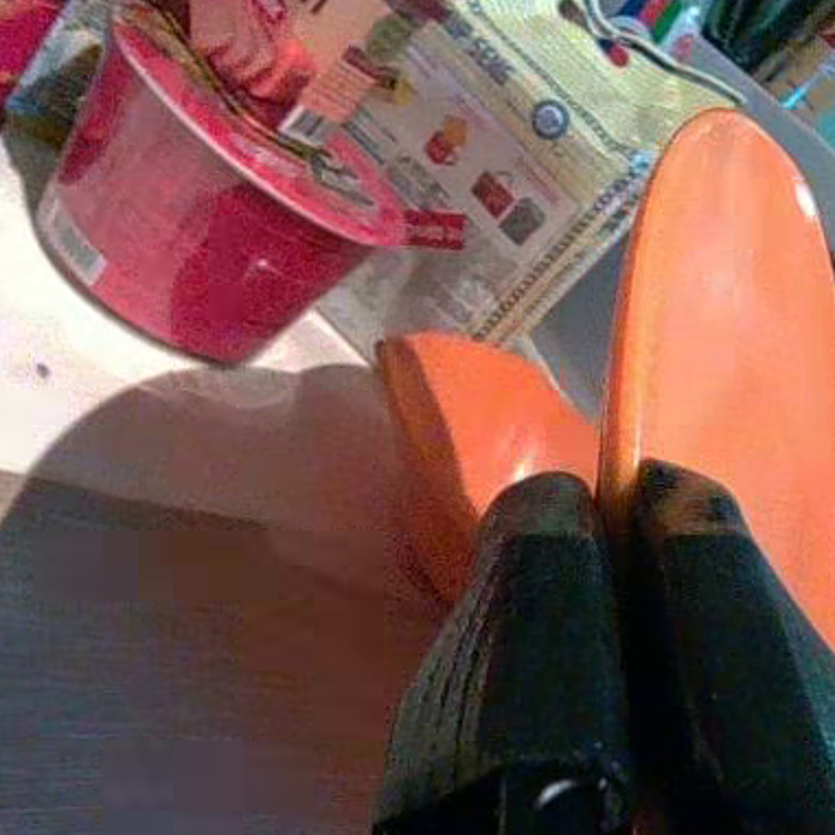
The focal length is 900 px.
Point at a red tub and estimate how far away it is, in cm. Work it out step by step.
Location: (204, 233)
Edges: (129, 322), (255, 132)
Apparent size = sqrt((255 - 129)^2 + (322 - 132)^2) = 228 px
Real size ≈ 8.6 cm
Depth = focal length * real size / apparent size = 900 * 8.6 / 228 = 33.9 cm
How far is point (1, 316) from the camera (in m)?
0.29
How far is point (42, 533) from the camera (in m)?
0.24
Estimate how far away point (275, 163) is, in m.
0.32
